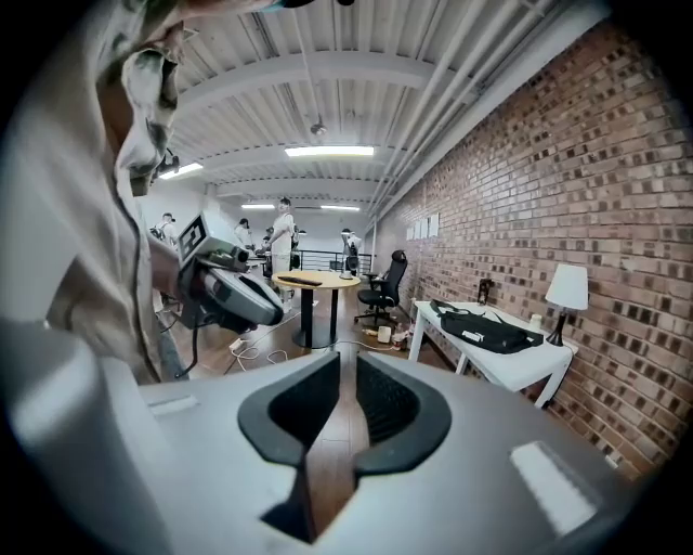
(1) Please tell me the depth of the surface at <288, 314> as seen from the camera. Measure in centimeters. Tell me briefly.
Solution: It's roughly 246 cm from the lens.
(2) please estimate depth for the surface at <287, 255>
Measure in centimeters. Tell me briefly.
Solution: I'd estimate 260 cm.
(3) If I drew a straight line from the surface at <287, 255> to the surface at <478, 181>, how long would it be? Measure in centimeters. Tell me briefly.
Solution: Best guess: 267 cm.
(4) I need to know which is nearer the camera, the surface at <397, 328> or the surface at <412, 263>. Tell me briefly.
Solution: It looks like the surface at <397, 328> is nearer.
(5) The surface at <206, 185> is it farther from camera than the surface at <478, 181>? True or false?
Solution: True
